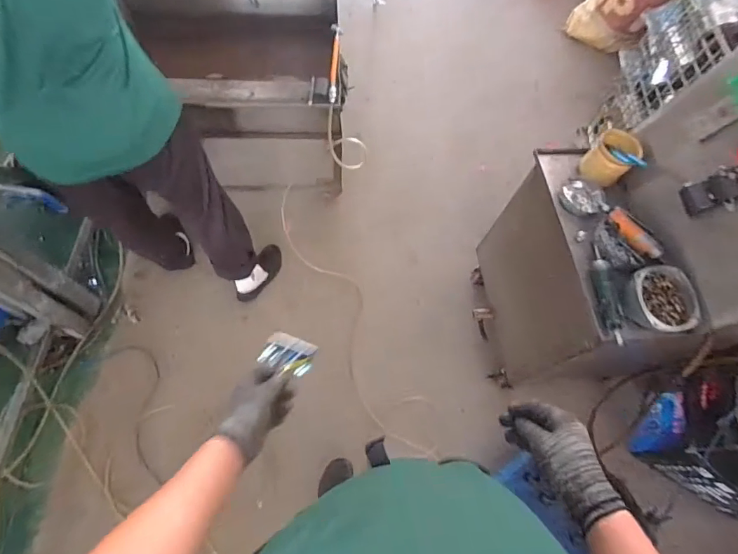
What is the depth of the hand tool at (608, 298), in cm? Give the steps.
Edges: (596, 251), (616, 344)
Actual size across the view ≈ 20.9 cm
Size in pixels = √((616 - 596)² + (344 - 251)²) = 95 px
Focal length ≈ 440 px
Depth = focal length · actual size / size in pixels = 440 · 20.9 / 95 = 96.8 cm
